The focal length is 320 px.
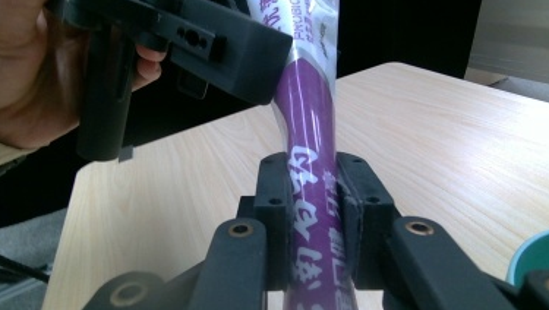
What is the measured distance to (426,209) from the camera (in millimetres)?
286

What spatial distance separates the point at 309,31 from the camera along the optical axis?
3.84 inches

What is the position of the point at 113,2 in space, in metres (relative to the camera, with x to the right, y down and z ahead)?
(-0.053, -0.051, 0.107)

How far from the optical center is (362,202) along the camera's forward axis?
75 millimetres

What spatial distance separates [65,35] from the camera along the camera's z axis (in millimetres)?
186

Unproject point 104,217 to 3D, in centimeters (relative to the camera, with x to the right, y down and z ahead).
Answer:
(-20.1, 7.4, 38.0)

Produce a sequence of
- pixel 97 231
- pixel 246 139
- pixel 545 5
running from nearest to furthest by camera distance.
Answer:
pixel 97 231 → pixel 246 139 → pixel 545 5

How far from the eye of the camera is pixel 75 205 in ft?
1.364

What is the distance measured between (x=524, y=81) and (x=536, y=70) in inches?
8.99

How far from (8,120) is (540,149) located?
1.498ft

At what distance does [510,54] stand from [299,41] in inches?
64.57

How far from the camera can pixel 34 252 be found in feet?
4.585

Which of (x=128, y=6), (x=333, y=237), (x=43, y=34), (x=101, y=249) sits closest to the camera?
(x=333, y=237)

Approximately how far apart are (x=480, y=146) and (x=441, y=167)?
2.41 inches

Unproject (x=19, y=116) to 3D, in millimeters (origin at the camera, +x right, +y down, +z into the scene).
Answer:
(-151, -23, 191)

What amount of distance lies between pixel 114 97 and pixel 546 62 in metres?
1.593

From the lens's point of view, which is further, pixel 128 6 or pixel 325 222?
pixel 128 6

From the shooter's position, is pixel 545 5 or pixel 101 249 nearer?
pixel 101 249

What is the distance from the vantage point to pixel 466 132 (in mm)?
379

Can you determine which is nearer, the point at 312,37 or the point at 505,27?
the point at 312,37

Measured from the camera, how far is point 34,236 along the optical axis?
150.0 centimetres

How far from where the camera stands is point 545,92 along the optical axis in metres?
1.321
